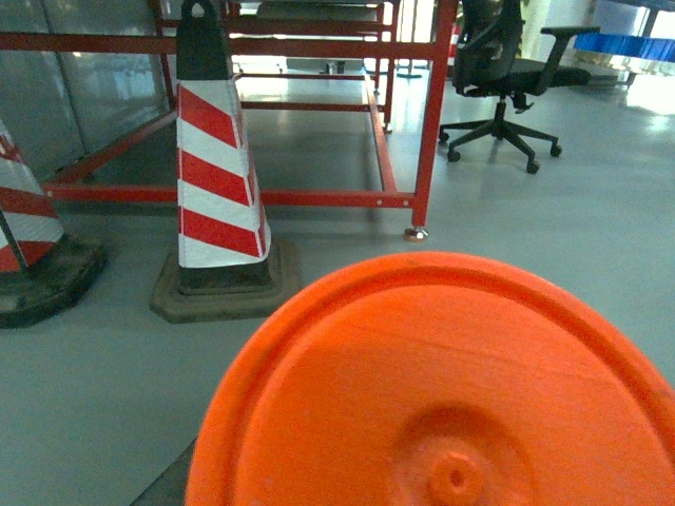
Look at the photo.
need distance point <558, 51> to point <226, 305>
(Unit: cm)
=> Around 173.0cm
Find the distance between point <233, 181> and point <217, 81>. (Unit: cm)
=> Around 20.9cm
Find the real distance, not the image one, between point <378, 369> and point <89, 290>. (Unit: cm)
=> Around 122.8cm
